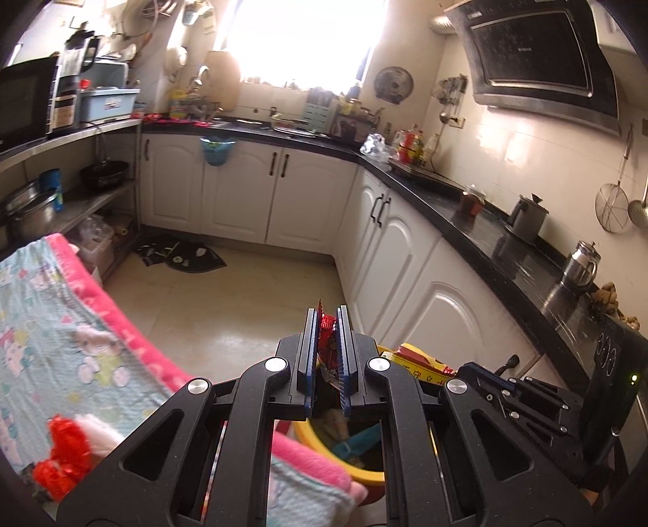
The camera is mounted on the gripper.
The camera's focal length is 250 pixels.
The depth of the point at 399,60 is 1.37 meters.
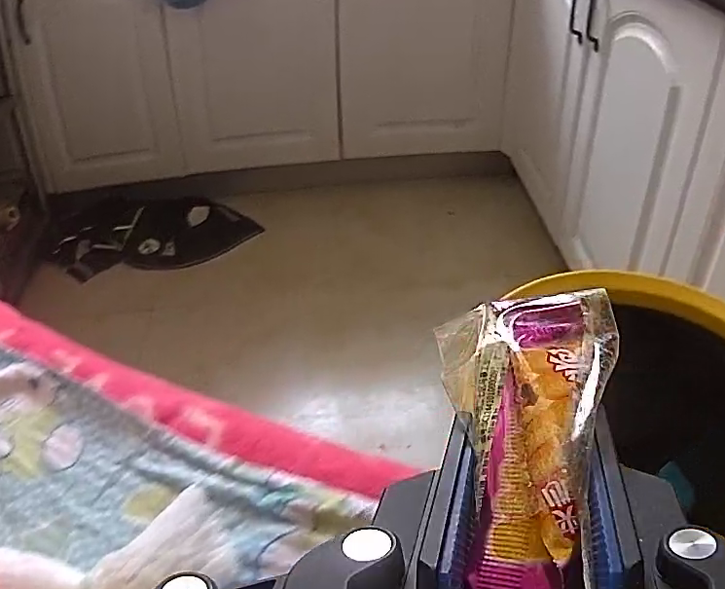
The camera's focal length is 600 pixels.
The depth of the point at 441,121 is 1.45 meters.
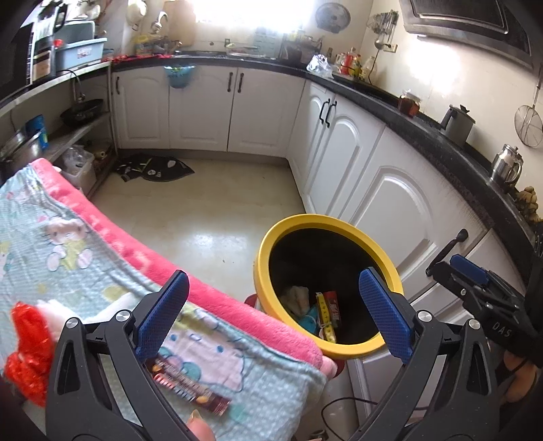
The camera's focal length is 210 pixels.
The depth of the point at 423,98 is 0.79 meters.
